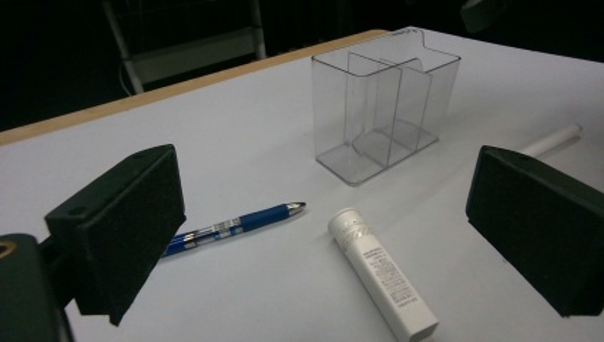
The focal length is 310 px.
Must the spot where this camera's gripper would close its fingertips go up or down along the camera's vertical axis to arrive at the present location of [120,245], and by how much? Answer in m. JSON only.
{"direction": "down", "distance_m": 0.020}

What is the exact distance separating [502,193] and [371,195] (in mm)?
192

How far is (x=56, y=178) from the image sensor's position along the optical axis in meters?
0.31

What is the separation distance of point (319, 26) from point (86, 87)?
1850mm

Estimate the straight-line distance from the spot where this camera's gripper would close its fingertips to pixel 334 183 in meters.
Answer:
0.18

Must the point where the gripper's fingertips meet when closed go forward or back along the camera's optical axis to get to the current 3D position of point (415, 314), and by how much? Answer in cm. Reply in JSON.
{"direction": "forward", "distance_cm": 5.9}

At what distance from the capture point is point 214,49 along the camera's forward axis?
5.760 ft

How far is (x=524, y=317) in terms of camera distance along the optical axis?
0.18m

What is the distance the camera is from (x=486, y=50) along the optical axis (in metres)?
0.54

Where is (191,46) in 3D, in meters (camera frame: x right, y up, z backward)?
(-0.604, 0.683, -1.682)

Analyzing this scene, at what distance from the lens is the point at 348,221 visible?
0.21 metres

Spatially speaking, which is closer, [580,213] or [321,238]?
[580,213]

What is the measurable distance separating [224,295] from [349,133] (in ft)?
0.50

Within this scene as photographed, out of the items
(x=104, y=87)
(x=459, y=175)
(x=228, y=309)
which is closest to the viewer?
(x=228, y=309)

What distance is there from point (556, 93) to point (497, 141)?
163mm

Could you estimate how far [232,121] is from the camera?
1.267ft

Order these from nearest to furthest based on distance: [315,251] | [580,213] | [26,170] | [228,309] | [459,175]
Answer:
[580,213] → [228,309] → [315,251] → [459,175] → [26,170]

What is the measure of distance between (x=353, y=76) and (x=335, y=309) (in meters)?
0.16

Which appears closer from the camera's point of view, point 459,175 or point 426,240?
point 426,240

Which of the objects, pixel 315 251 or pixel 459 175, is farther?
pixel 459 175

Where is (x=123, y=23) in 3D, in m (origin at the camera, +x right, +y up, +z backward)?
(-0.906, 0.748, -1.553)

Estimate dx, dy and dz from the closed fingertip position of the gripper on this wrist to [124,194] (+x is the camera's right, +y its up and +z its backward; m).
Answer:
(-0.043, -0.010, 0.042)

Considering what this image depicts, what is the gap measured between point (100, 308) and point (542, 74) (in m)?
0.57

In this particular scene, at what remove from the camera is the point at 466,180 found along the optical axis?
0.28m

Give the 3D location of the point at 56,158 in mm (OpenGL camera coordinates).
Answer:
(-275, 14, -342)

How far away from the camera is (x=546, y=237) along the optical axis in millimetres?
68

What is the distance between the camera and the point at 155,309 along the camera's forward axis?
0.20 meters
